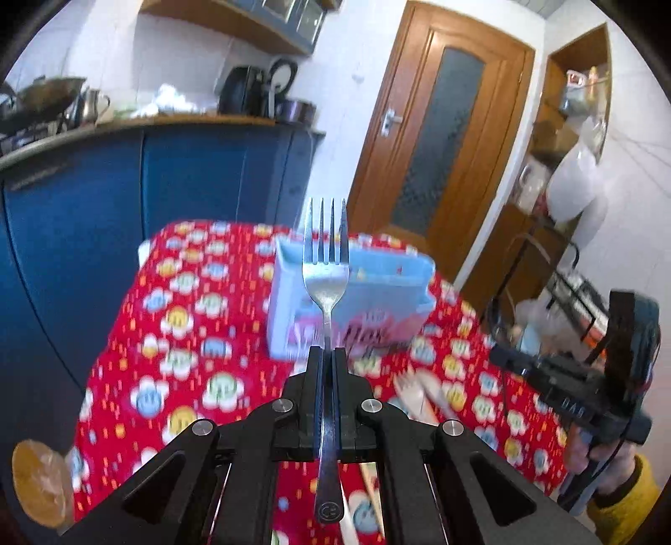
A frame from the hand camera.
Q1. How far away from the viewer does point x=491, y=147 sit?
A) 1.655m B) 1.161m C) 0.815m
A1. B

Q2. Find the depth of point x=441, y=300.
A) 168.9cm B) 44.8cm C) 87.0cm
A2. B

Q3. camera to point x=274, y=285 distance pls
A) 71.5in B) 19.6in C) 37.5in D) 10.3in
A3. D

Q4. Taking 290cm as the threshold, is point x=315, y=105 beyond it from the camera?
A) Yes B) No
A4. B

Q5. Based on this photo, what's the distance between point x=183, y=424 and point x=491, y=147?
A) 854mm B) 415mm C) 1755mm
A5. C

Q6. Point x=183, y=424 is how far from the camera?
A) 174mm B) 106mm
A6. A

